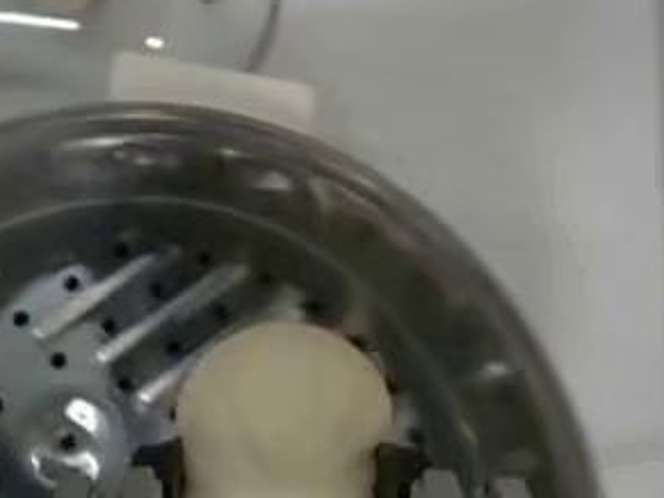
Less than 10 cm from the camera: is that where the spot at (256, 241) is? No.
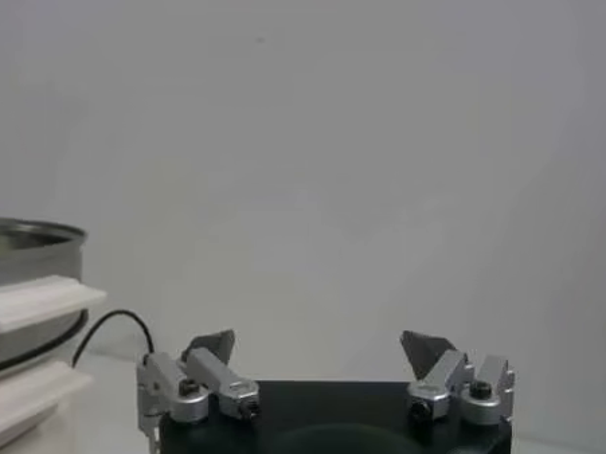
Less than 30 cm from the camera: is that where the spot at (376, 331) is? No.
